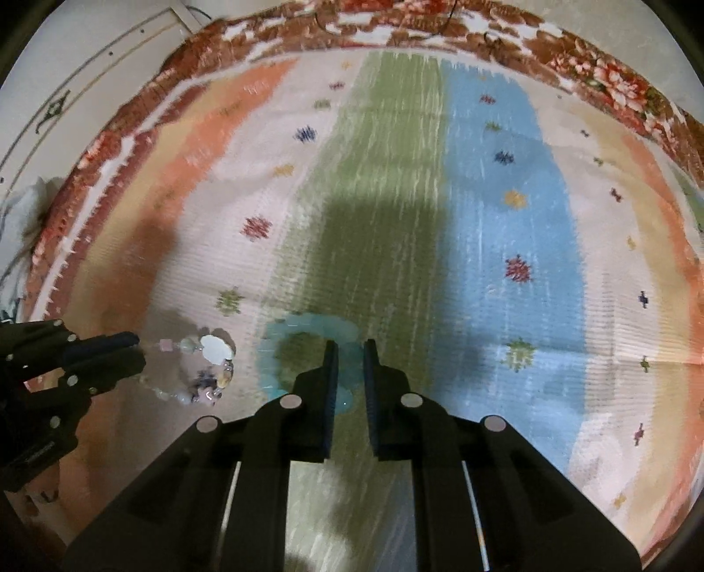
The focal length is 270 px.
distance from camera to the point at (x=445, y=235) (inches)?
Around 7 in.
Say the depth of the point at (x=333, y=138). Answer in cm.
The point at (x=333, y=138) sits about 23 cm away.
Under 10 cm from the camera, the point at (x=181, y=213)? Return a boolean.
False
